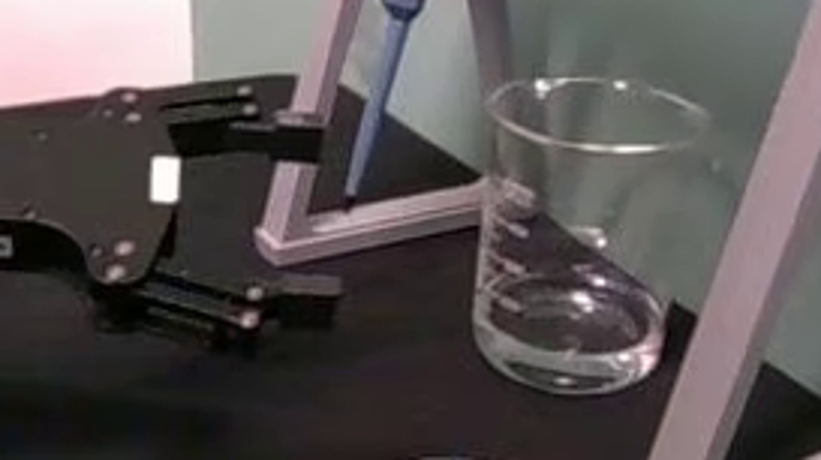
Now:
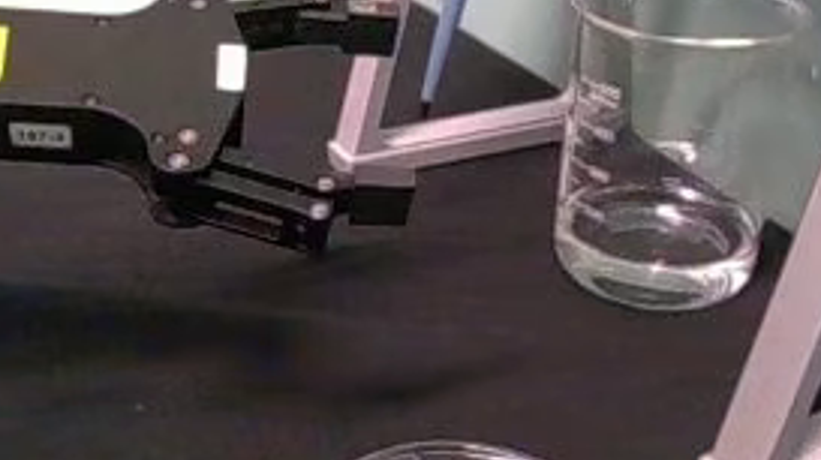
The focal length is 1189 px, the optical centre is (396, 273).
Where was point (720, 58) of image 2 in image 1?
[625, 161]
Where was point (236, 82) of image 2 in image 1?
[169, 194]
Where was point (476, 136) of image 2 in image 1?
[399, 222]
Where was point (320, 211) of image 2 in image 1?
[250, 319]
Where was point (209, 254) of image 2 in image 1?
[140, 342]
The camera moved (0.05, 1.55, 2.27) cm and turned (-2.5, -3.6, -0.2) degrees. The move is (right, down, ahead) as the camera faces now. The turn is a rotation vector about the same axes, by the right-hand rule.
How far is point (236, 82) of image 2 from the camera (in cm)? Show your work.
Same point in image 1: (169, 194)
Lens distortion: small
Without the rotation = (169, 194) rotated by (2.5, 3.6, 0.2) degrees = (245, 142)
Shift in y = 142 - 82 = 60 px
Pixels from centre = 142 - 273 = -131 px
Depth = (focal length * move down - pixels from centre * move ahead) / shift = (1189 * 1.55 - (-131) * 2.27) / 60 = (1842.95 - (-297.37)) / 60 = 2140.32 / 60 = 35.7 cm
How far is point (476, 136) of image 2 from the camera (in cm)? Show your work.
Same point in image 1: (399, 222)
Lens distortion: small
Without the rotation = (399, 222) rotated by (2.5, 3.6, 0.2) degrees = (474, 170)
Shift in y = 170 - 136 = 34 px
Pixels from centre = 170 - 273 = -103 px
Depth = (focal length * move down - pixels from centre * move ahead) / shift = (1189 * 1.55 - (-103) * 2.27) / 34 = (1842.95 - (-233.81)) / 34 = 2076.76 / 34 = 61.1 cm
